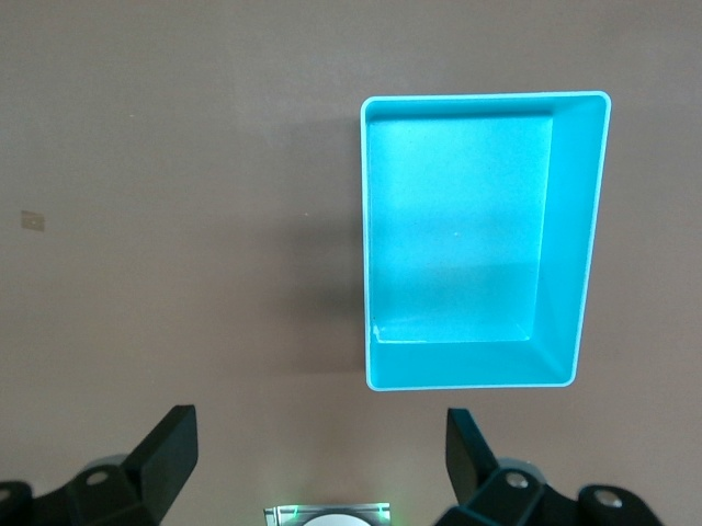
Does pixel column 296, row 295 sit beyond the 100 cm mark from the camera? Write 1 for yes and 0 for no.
0
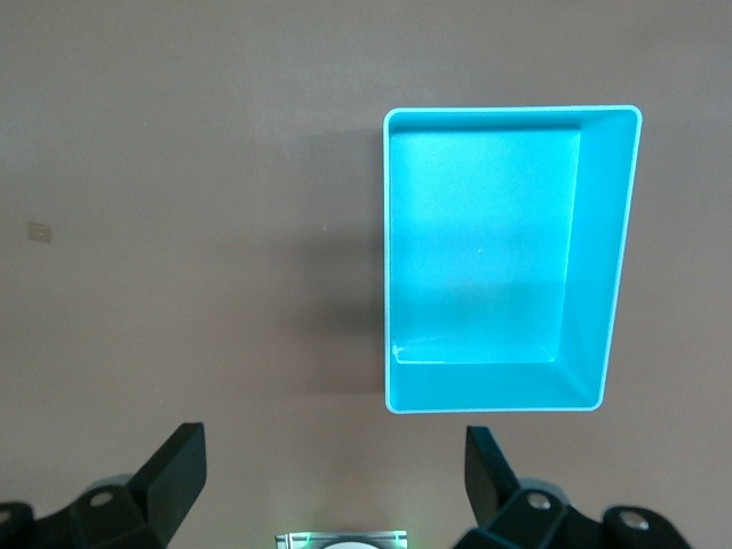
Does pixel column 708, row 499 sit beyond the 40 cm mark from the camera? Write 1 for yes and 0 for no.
1
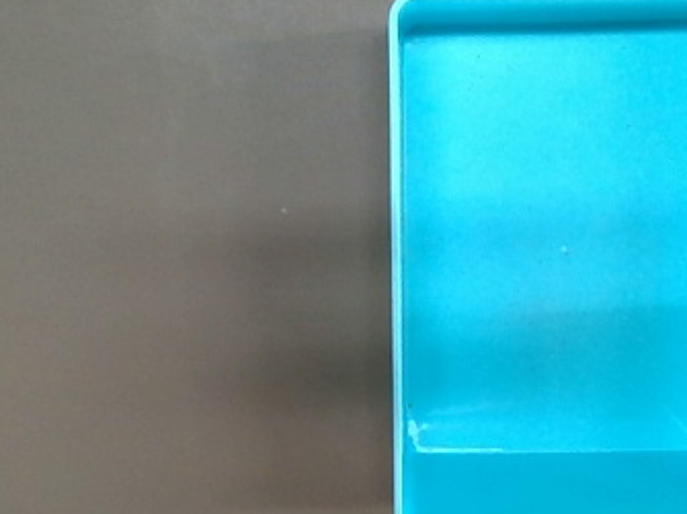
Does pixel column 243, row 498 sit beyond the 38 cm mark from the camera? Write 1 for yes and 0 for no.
1
